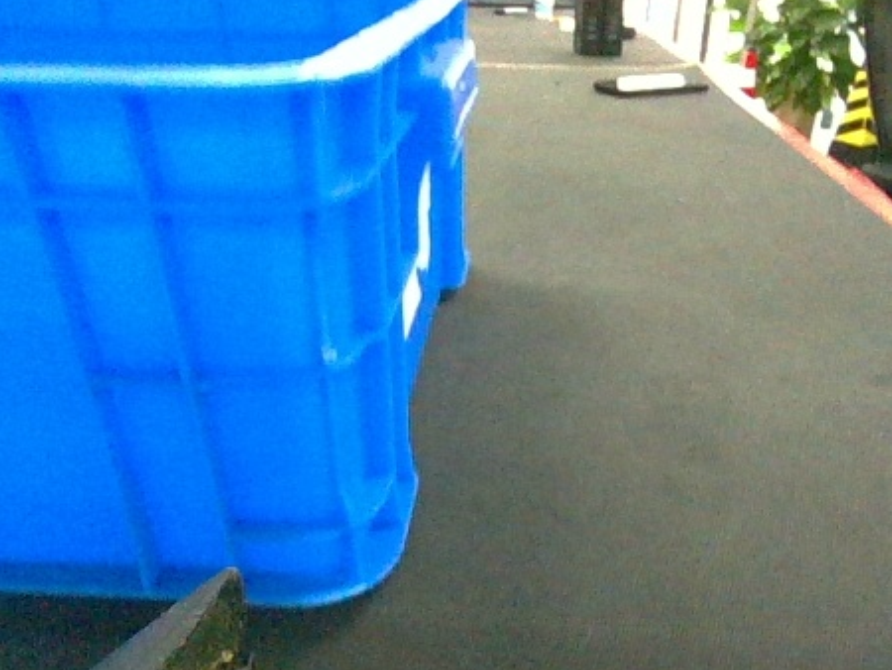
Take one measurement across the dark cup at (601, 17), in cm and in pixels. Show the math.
Actual size ~ 8.8 cm
Edges: (576, 16), (624, 18)
Size in pixels = sqrt((624 - 576)**2 + (18 - 16)**2) = 48 px
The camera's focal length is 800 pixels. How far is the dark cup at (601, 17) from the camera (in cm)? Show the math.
Depth = focal length * actual size / size in pixels = 800 * 8.8 / 48 = 146.7 cm
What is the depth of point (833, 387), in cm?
41.2
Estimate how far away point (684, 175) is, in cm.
79.8
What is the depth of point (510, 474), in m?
0.338
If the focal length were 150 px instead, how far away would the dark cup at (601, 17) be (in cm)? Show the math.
Depth = focal length * actual size / size in pixels = 150 * 8.8 / 48 = 27.5 cm
